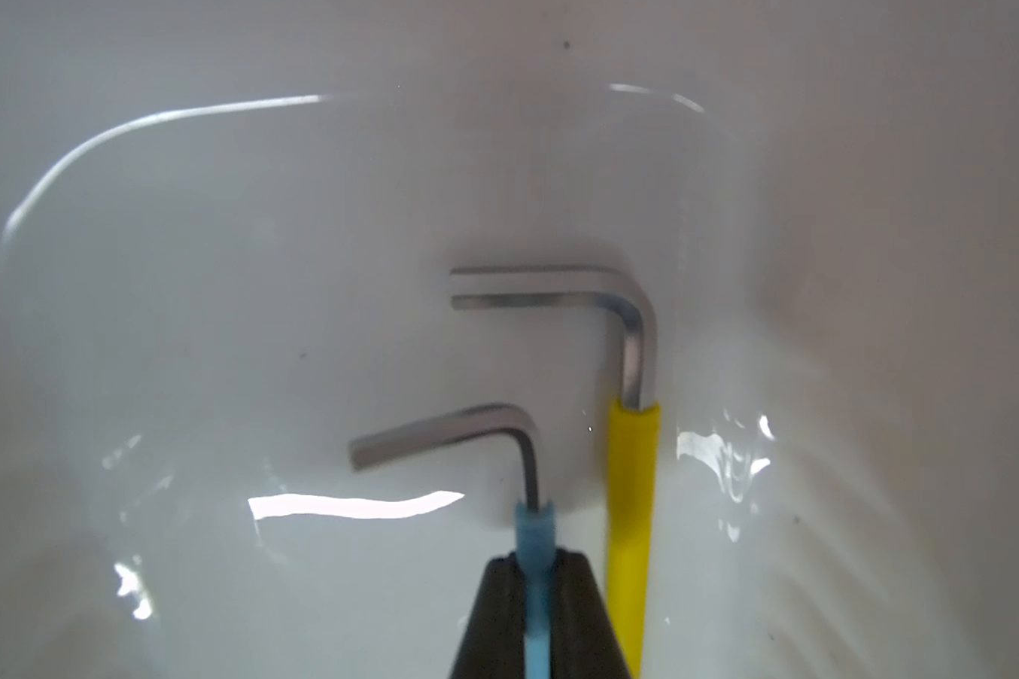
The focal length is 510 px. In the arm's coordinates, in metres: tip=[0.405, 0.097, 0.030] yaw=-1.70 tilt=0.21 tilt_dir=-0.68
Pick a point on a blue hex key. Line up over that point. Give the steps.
Blue hex key: pixel (535, 523)
Where the gripper would land: (530, 599)
Offset right in the picture ≈ 0.001 m
Offset up in the picture ≈ 0.017 m
Picture right, in the arm's axes = (cos(yaw), sin(yaw)) = (cos(-1.70), sin(-1.70)) = (-0.129, -0.992)
Picture up, in the arm's axes = (-sin(yaw), cos(yaw)) = (0.992, -0.129)
Move = offset right × picture right + offset up × picture up = 0.001 × (-0.129, -0.992) + 0.017 × (0.992, -0.129) = (0.017, -0.003) m
New position = tip + move = (0.405, 0.097) + (0.017, -0.003) = (0.422, 0.094) m
Length of the move = √(0.017² + (-0.003)²) = 0.017 m
Already lined up (within 0.02 m)? 0.017 < 0.02, so yes
